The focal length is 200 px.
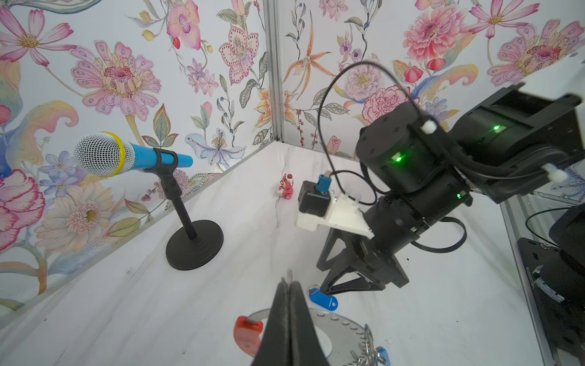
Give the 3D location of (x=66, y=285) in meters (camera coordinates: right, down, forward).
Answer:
(-0.418, 0.189, 0.384)

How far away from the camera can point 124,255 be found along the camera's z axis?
1.414 feet

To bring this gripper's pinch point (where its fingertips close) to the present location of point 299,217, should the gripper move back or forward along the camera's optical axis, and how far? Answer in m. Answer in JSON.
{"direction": "forward", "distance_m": 0.135}

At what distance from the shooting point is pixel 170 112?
530 millimetres

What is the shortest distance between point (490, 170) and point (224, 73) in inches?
25.84

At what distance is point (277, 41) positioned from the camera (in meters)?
0.723

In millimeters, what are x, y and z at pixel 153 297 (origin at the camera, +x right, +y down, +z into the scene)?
(-237, 196, 359)

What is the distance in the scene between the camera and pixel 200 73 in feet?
1.864

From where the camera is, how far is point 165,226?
493 millimetres

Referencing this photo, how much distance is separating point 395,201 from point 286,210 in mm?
312

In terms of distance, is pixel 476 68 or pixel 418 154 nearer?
pixel 418 154

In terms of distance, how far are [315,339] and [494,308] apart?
1.426 feet

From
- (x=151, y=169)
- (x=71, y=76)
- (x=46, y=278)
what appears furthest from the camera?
(x=46, y=278)

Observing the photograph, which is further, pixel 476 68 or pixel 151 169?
pixel 476 68

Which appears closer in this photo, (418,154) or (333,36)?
(418,154)

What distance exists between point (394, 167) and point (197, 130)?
0.568 meters

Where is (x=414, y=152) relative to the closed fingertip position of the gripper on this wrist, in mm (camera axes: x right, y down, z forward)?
(117, -73, 96)

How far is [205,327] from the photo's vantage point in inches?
12.57

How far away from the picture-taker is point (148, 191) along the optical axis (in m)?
0.526

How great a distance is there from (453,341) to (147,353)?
44.2cm

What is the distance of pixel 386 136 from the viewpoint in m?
0.205

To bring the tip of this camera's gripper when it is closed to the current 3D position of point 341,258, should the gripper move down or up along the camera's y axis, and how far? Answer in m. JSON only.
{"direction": "down", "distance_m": 0.043}

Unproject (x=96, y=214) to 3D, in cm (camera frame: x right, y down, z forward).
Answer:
(-41.8, 7.4, 44.5)

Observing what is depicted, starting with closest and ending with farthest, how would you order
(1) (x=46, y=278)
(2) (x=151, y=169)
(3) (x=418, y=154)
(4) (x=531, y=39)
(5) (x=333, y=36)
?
(3) (x=418, y=154) → (2) (x=151, y=169) → (1) (x=46, y=278) → (4) (x=531, y=39) → (5) (x=333, y=36)

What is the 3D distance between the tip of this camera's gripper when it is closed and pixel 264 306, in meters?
0.289

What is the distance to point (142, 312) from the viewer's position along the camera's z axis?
34.0 cm

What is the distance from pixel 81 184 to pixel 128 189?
0.279 ft
